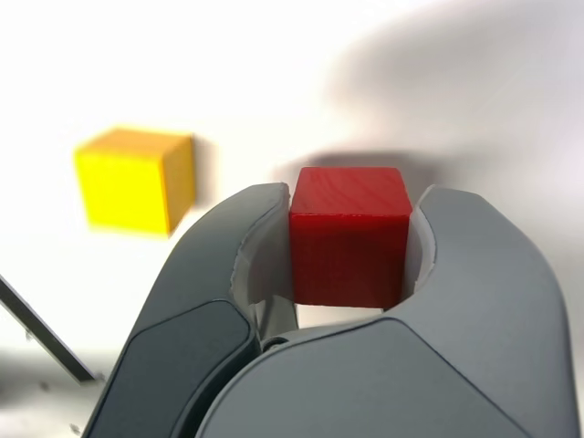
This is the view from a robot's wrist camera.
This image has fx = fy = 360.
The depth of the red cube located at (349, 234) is 11.2cm.
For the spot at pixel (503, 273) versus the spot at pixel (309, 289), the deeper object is the spot at pixel (309, 289).
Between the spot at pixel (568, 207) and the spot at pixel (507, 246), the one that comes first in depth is the spot at pixel (507, 246).
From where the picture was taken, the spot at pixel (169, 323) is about 7.1cm away.
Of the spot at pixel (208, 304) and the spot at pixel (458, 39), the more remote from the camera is the spot at pixel (458, 39).
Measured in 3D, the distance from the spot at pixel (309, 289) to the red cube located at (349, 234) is 2.5cm.
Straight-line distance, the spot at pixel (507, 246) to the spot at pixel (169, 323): 7.3cm.
